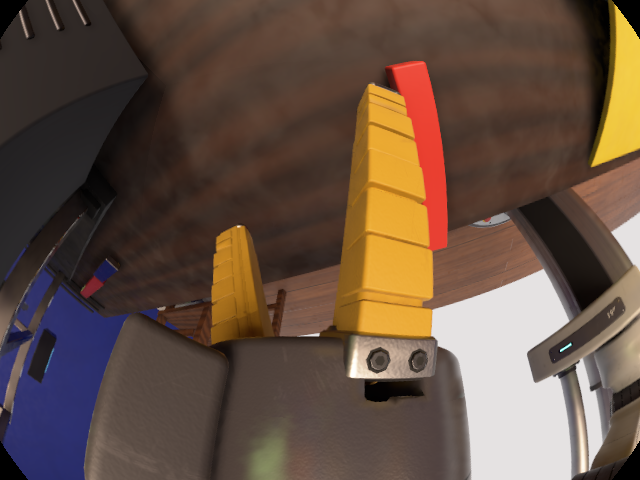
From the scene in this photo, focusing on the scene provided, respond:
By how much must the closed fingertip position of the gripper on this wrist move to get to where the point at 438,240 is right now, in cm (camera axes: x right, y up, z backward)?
(9.8, -1.8, -4.6)

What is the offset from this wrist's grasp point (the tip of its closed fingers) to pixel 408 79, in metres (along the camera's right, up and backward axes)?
(0.042, 0.075, 0.039)

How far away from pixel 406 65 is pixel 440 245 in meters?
0.153

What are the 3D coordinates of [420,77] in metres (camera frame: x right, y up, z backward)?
(0.058, 0.094, -0.099)

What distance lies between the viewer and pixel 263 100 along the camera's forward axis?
134mm

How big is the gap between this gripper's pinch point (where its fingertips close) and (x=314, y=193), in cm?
5.3

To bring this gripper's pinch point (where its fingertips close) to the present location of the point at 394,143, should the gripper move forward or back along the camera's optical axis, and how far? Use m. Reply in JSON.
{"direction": "back", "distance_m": 0.079}

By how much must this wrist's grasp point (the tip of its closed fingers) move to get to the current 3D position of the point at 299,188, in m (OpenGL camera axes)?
(-0.025, 0.025, -0.044)

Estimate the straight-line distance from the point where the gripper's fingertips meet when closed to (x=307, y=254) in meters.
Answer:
0.107

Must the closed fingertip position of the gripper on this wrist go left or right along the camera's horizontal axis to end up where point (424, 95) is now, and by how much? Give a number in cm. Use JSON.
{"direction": "right", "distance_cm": 5.4}

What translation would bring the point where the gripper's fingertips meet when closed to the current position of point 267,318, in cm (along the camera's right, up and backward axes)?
(-3.3, -5.4, 4.1)

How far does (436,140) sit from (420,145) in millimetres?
12

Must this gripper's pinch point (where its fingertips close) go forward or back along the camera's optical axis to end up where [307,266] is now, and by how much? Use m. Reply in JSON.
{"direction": "forward", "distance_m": 0.113}

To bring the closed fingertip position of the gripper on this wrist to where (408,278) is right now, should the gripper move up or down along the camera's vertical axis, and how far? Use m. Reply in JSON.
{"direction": "down", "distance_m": 0.025}

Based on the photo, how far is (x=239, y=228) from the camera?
0.143 metres

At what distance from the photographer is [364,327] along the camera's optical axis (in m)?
0.038

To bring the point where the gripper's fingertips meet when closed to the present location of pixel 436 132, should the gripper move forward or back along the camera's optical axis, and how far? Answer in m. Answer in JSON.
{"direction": "back", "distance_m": 0.018}

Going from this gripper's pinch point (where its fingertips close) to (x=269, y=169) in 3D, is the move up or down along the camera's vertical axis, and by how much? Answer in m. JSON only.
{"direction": "up", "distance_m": 0.039}

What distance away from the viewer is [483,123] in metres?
0.128
